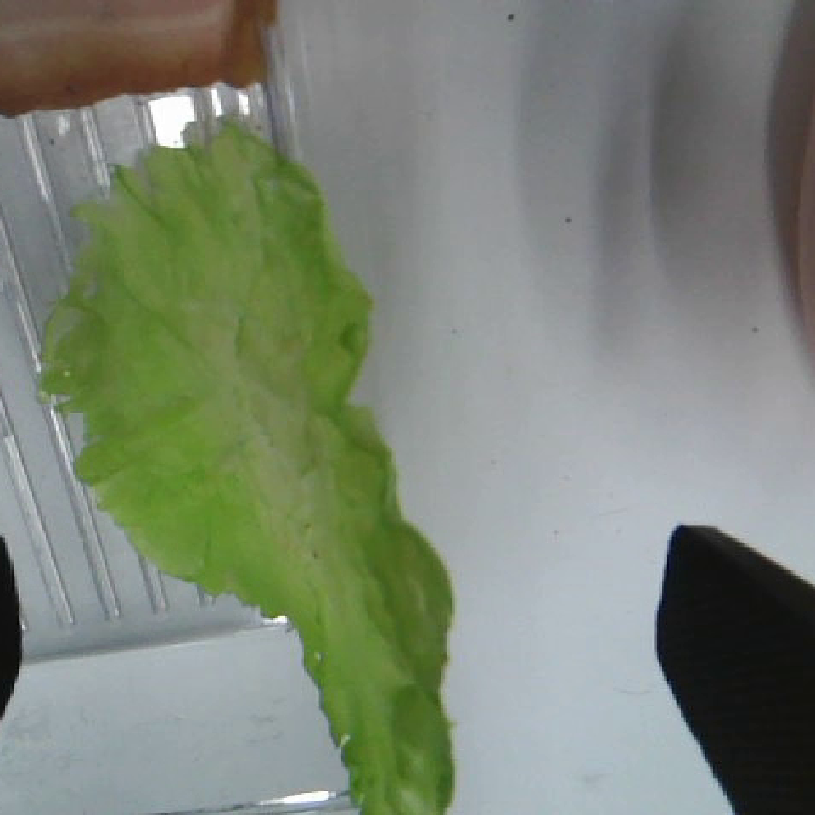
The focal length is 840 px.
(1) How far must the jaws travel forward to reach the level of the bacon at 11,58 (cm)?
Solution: approx. 5 cm
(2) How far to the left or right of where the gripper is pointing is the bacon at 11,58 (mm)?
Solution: left: 55 mm
